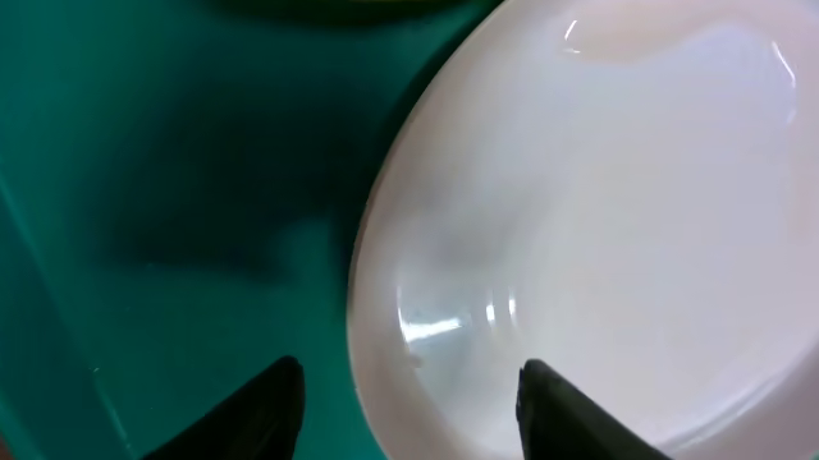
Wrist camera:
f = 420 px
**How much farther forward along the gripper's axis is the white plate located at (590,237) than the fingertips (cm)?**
around 4.5cm

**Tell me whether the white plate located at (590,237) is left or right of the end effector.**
right

